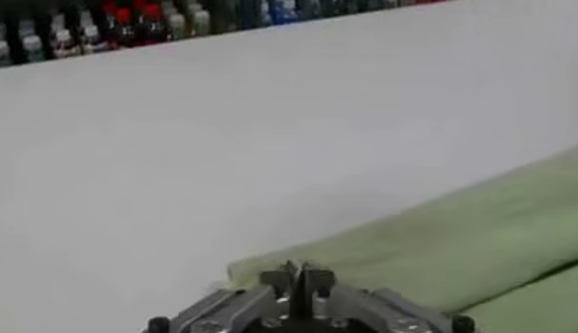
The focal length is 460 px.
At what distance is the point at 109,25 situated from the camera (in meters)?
1.18

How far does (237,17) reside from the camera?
122.2cm

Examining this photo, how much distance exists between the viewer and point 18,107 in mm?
399

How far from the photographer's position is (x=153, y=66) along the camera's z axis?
1.549ft

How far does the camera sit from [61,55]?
1119mm

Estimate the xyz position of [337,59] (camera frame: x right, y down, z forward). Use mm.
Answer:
(53, -118, 506)

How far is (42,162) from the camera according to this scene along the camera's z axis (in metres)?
0.34

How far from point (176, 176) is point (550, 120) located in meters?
0.33

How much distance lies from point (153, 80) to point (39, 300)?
0.26 meters

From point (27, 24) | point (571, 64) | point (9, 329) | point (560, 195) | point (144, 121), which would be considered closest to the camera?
point (9, 329)

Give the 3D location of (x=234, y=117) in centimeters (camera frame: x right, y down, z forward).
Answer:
(-4.8, -4.3, 40.2)

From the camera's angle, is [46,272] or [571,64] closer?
[46,272]

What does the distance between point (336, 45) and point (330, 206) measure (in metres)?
0.28

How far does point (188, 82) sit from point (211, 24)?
95.8 cm

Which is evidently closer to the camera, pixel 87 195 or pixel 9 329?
pixel 9 329

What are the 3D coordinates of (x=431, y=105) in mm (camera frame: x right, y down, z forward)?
(132, -57, 433)

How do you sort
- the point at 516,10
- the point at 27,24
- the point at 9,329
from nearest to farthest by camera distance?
1. the point at 9,329
2. the point at 516,10
3. the point at 27,24

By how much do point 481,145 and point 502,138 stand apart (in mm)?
26

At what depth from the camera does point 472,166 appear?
1.180 feet

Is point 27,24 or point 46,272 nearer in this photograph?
point 46,272

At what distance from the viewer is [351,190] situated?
1.082ft

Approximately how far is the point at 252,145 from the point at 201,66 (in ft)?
0.50

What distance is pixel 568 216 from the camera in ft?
1.01
